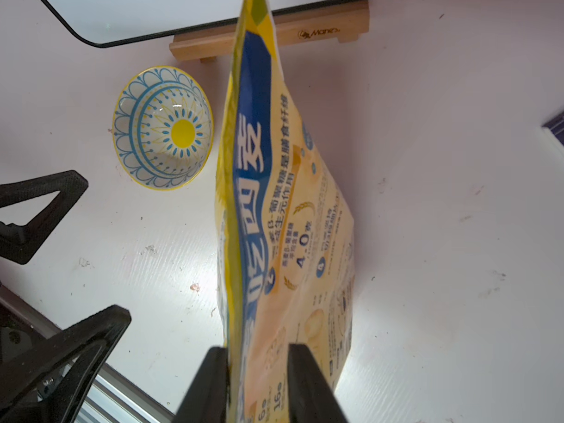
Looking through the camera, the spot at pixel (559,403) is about 32.6 centimetres away.
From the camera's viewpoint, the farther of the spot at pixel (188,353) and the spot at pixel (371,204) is the spot at pixel (188,353).
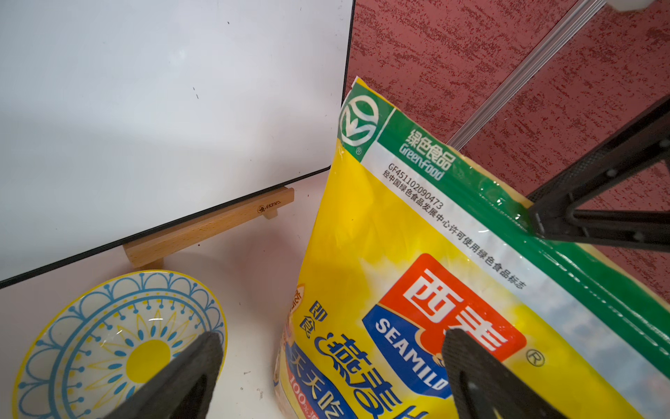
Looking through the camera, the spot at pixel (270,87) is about 26.8 centimetres away.
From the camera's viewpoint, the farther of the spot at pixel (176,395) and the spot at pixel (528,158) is the spot at pixel (528,158).
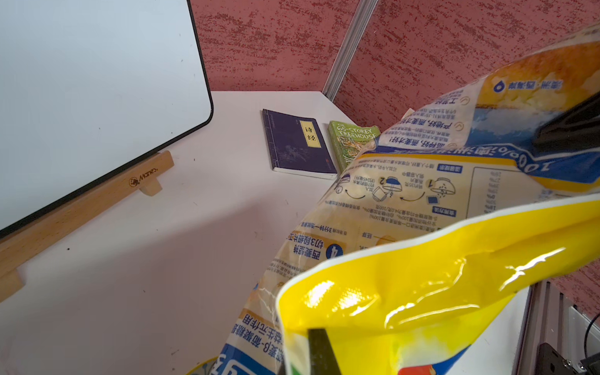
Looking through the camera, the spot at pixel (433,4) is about 61.3 centimetres away.
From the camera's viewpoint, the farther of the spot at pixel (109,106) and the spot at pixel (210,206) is the spot at pixel (210,206).
